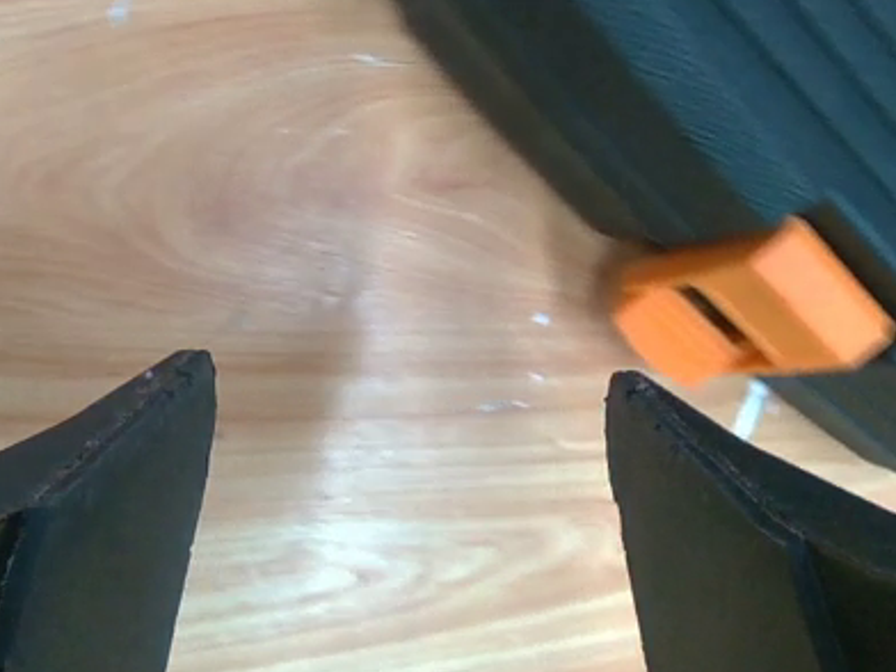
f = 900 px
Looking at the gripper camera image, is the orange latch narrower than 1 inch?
Nope
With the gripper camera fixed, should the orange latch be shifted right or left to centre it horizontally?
Left
